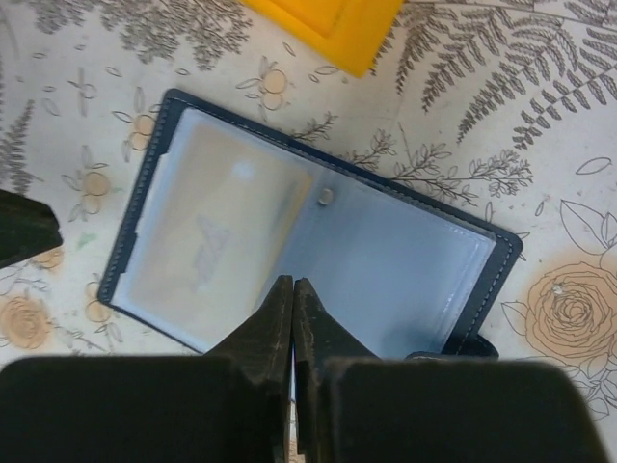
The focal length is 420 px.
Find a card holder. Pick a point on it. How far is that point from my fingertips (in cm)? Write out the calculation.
Where the fingertips would meet: pixel (293, 287), depth: about 14.9 cm
Card holder: pixel (254, 209), depth: about 18.0 cm
Ahead = object depth - fingertip depth = 18.0 - 14.9 = 3.1 cm
Right of the fingertips: about -1.7 cm
Down from the fingertips: about -3.0 cm
Straight-line distance = sqrt(ahead^2 + right^2 + down^2) = sqrt(3.1^2 + (-1.7)^2 + (-3.0)^2) = 4.6 cm
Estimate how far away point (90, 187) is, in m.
0.194
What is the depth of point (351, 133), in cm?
17.1
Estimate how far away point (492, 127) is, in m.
0.162
